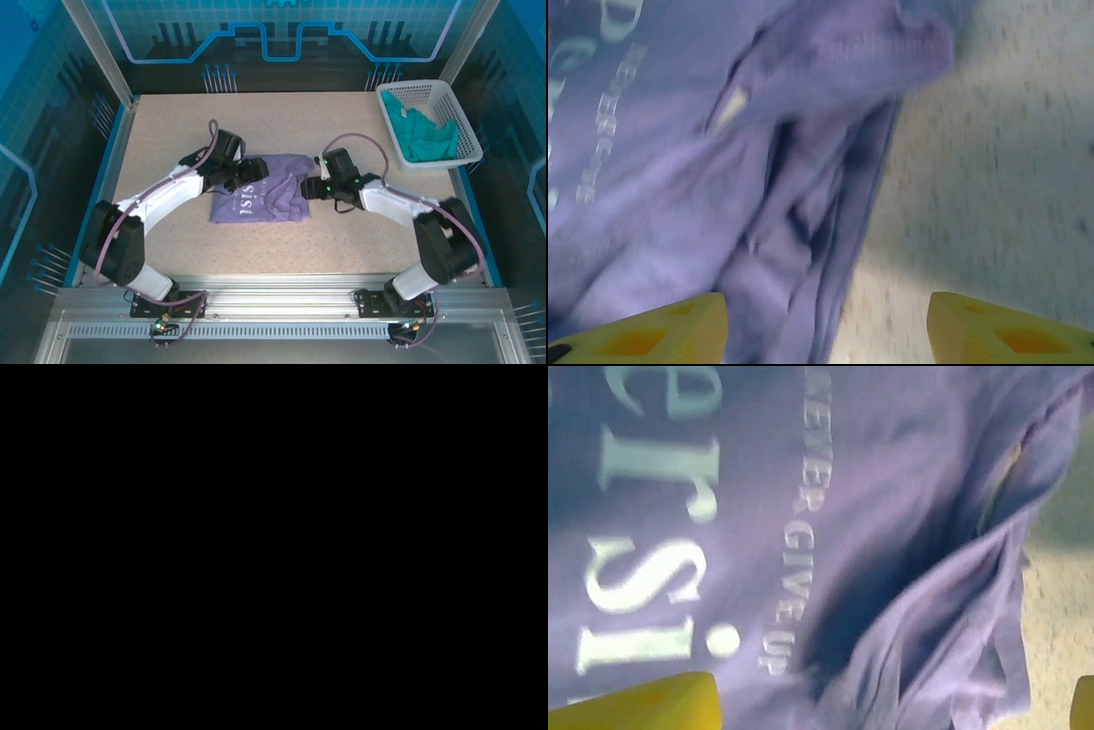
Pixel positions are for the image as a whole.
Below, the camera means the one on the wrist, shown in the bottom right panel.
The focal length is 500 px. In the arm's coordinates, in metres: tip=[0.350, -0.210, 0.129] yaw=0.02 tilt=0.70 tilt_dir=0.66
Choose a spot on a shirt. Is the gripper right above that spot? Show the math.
Shirt: pixel (799, 468)
Where the gripper would land: (748, 603)
Gap right in the image ≈ 0.017 m
Gap up in the image ≈ 0.046 m
Image right, in the arm's axes = (cos(yaw), sin(yaw)) = (cos(0.02), sin(0.02)) = (1.000, 0.020)
Image up, in the arm's axes = (-sin(yaw), cos(yaw)) = (-0.020, 1.000)
Move = gap right * image right + gap up * image up = 0.017 * (1.000, 0.020) + 0.046 * (-0.020, 1.000) = (0.016, 0.046) m
Goal = tip + move = (0.350, -0.210) + (0.016, 0.046) = (0.366, -0.164) m
Length of the move = sqrt(0.016^2 + 0.046^2) = 0.049 m
Lined up (within 0.02 m)? 0.049 >= 0.02, so no
